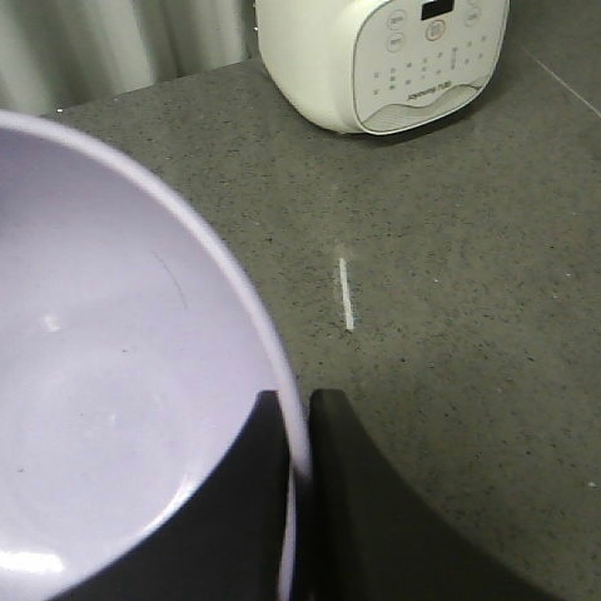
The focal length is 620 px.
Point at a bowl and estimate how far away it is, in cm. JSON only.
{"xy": [53, 376], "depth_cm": 16.7}
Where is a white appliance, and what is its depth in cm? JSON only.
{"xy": [385, 63], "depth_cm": 51.8}
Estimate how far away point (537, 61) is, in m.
0.667
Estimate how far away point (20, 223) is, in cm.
15.0
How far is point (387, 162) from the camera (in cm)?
58.9
